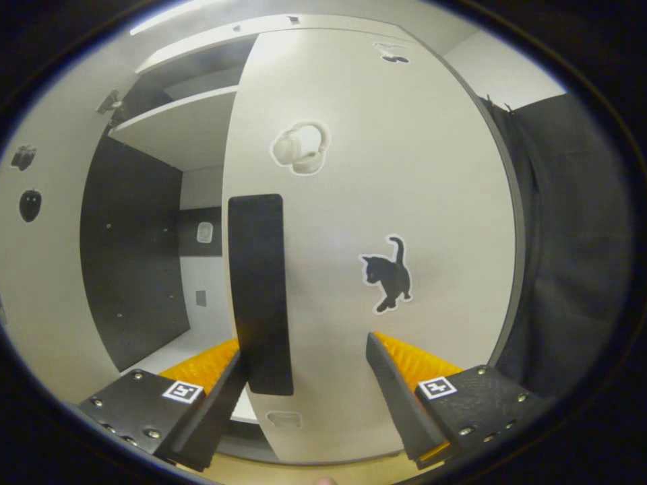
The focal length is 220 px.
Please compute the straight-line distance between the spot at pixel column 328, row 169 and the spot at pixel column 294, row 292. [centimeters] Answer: around 9.9 cm
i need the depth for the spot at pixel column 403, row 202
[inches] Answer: around 5.6 in
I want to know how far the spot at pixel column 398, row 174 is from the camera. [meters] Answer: around 0.143 m
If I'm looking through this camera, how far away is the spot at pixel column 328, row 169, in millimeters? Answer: around 142 mm
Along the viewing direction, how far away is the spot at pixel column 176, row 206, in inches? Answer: around 15.1 in
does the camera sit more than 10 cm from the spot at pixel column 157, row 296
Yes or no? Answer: yes
